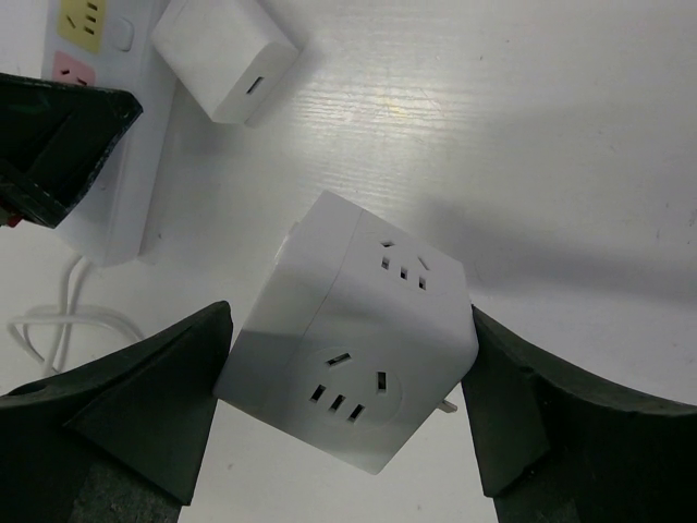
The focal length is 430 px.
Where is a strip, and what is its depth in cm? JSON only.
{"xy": [129, 163], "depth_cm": 25.9}
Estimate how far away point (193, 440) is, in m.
0.12
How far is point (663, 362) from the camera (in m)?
0.20
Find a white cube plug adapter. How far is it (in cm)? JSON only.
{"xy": [359, 339], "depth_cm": 11.5}
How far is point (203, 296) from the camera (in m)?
0.29
